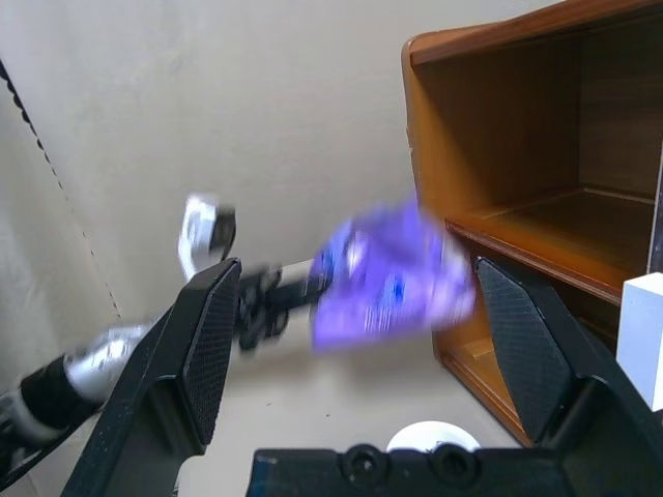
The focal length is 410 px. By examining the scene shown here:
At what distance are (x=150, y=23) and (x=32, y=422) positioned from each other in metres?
0.676

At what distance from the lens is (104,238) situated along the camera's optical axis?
81.2 cm

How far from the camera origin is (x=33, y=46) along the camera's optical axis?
0.693 metres

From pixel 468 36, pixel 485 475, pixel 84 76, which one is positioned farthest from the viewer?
pixel 84 76

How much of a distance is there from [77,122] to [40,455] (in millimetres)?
605

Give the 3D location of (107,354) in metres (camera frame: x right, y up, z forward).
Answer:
(-0.191, -0.094, 0.352)

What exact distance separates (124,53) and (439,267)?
0.720 metres

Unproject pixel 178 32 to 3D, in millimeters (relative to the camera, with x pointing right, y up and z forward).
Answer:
(-270, 395, 737)

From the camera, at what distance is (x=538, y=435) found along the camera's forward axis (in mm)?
77

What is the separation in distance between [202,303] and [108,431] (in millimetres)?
29

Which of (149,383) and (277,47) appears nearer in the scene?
(149,383)

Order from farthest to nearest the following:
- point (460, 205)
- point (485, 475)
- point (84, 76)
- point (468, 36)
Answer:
point (84, 76), point (460, 205), point (468, 36), point (485, 475)

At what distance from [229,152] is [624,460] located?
2.701ft

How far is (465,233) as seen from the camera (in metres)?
0.326

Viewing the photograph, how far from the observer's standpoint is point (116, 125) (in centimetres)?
76.0

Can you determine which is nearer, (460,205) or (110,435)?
(110,435)

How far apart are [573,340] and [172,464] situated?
7.7 cm

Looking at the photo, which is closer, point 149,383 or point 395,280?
point 149,383

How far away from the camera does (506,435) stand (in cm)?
33.0

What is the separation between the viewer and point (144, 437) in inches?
2.55

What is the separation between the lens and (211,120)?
2.603 feet

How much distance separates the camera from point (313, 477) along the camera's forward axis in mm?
60

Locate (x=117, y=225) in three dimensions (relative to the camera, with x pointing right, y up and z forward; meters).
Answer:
(-0.419, 0.046, 0.812)
